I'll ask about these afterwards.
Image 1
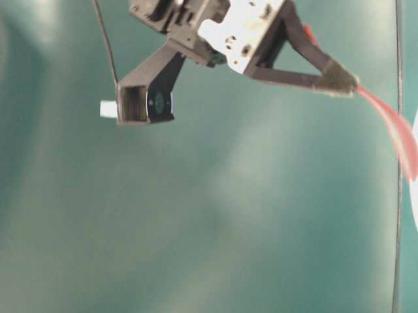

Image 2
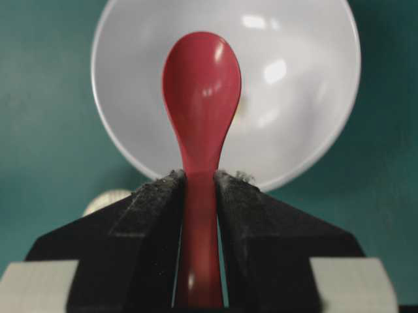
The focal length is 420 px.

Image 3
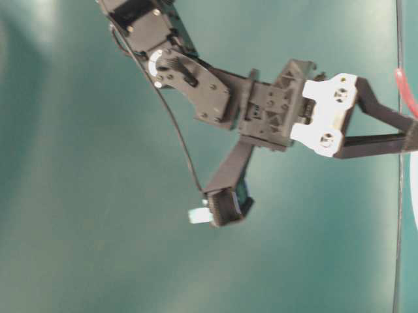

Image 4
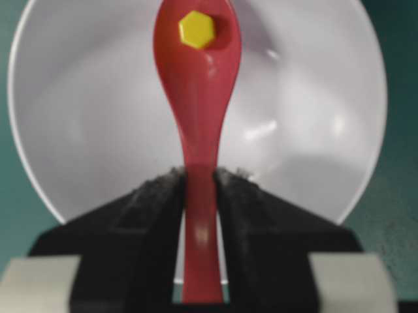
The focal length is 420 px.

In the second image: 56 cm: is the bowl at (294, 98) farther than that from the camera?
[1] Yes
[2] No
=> 2
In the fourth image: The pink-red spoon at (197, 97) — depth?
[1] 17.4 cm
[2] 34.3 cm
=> 1
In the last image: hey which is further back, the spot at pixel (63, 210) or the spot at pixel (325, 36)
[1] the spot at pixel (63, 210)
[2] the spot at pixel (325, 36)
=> 1
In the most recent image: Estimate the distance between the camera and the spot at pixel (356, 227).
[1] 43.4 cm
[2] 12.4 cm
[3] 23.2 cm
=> 3
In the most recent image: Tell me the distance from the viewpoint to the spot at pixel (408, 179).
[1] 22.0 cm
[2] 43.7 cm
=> 1
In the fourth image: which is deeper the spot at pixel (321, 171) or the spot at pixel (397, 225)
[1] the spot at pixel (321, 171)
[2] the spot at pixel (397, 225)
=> 2
